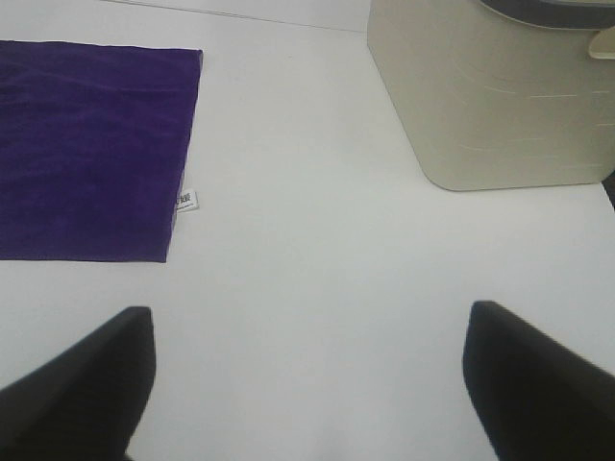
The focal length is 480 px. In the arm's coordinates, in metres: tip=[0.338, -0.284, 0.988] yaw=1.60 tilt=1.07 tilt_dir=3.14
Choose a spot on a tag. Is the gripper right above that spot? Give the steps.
Tag: at (187, 201)
Going straight down, the gripper lands: below the image
Error right in the image ~ -0.092 m
Error up in the image ~ 0.250 m
Image right, in the arm's axes = (cos(yaw), sin(yaw)) = (cos(1.60), sin(1.60)) = (-0.029, 1.000)
Image up, in the arm's axes = (-sin(yaw), cos(yaw)) = (-1.000, -0.029)
Move = error right * image right + error up * image up = -0.092 * (-0.029, 1.000) + 0.250 * (-1.000, -0.029) = (-0.247, -0.099) m
New position = tip + move = (0.338, -0.284) + (-0.247, -0.099) = (0.091, -0.383) m
Distance to move = sqrt((-0.247)**2 + (-0.099)**2) = 0.266 m
Lined up (within 0.02 m)? 0.266 >= 0.02, so no
